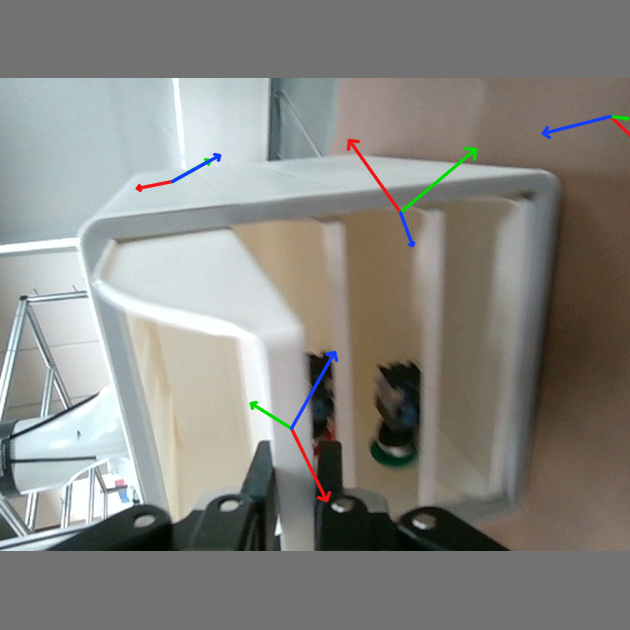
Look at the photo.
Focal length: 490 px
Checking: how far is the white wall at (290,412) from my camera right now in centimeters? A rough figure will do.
14
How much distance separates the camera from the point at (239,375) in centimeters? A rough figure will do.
40
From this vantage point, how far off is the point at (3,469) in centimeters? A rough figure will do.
73
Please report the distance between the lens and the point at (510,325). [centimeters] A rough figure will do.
35
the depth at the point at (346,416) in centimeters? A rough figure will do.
33
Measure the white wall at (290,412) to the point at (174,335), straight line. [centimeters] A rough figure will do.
25
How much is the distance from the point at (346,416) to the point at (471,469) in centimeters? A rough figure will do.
16
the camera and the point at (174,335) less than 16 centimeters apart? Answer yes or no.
No
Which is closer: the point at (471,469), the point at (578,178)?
point at (578,178)
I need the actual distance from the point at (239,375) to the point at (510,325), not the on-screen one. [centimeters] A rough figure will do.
21
